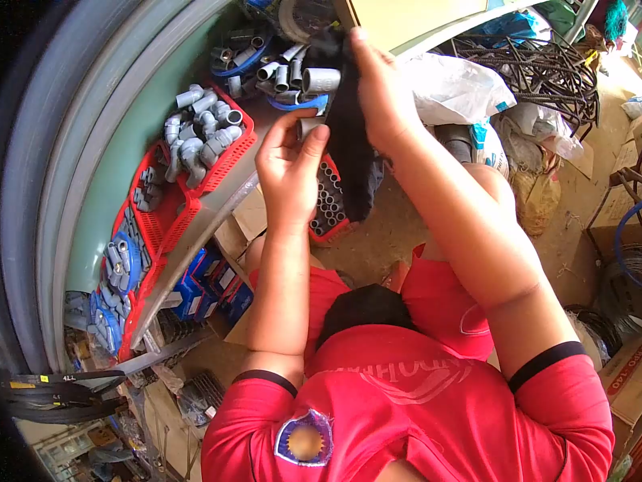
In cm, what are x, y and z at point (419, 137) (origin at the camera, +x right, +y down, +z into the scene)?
(9.4, -10.4, 21.4)

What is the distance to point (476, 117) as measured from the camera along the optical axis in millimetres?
544

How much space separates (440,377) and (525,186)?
3.323 ft

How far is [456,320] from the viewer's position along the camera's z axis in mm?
321

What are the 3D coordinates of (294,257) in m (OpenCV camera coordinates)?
(-0.033, 0.020, 0.309)

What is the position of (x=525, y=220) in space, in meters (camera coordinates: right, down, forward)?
(0.913, -0.102, 0.828)

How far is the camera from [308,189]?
26.4 cm

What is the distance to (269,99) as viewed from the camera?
0.428m

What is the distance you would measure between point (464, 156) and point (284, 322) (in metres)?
0.675

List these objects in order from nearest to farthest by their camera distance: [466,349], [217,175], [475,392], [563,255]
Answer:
[475,392]
[466,349]
[217,175]
[563,255]

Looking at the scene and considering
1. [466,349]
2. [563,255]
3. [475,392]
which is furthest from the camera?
[563,255]

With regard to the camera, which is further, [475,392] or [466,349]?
[466,349]

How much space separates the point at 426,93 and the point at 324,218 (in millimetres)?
537

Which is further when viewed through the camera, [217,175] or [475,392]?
[217,175]

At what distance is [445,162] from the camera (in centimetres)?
21.8

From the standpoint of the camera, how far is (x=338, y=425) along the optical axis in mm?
182

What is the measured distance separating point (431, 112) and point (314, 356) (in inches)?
28.47

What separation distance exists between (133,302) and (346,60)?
2.561ft

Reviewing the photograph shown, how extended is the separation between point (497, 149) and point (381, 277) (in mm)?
693

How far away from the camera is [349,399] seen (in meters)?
0.213

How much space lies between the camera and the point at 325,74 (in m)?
0.198

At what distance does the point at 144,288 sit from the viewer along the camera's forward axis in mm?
565
